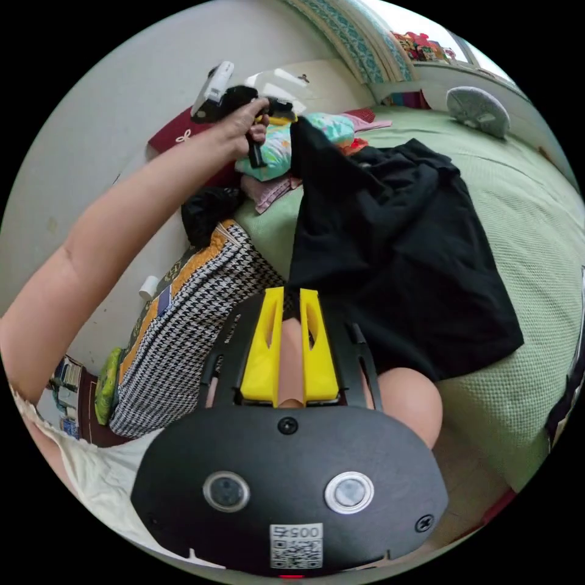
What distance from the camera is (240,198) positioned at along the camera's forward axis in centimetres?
59.3

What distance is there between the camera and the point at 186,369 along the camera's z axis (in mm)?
602

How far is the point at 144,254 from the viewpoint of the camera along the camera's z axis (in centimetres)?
63.2

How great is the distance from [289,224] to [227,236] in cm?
24.5

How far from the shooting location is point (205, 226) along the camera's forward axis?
0.55 metres

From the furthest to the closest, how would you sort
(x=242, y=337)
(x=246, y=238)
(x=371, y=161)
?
(x=246, y=238), (x=371, y=161), (x=242, y=337)

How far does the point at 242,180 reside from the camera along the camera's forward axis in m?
0.58

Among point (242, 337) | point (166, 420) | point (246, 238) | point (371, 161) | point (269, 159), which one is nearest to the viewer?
point (242, 337)

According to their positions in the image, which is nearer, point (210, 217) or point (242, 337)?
point (242, 337)

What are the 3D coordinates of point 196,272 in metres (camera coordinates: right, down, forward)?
(-0.326, -0.079, 0.512)

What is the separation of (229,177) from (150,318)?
0.66m

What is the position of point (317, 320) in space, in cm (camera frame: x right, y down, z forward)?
(1.3, 1.3, 9.1)

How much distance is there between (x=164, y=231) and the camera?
2.099 feet

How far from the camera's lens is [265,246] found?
45.4 centimetres

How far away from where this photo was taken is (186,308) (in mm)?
510

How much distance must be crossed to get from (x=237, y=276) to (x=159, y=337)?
38.2 centimetres

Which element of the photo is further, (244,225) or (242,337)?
(244,225)

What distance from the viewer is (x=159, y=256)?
676 mm

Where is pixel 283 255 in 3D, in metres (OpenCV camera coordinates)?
(-0.027, -0.100, 0.410)

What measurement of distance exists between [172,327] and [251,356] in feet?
2.01

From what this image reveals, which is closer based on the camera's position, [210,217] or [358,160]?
[358,160]

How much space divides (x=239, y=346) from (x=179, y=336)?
0.62 meters

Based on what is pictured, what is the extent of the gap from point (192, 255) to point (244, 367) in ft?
2.30
